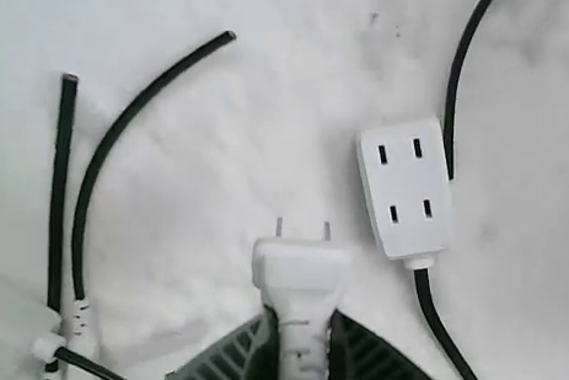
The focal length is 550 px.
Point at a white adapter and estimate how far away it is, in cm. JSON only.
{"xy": [400, 156], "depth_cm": 20.8}
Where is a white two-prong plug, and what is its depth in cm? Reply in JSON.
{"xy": [301, 276], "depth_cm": 12.7}
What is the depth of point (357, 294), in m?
0.235
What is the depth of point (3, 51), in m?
0.208
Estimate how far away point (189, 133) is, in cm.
21.7
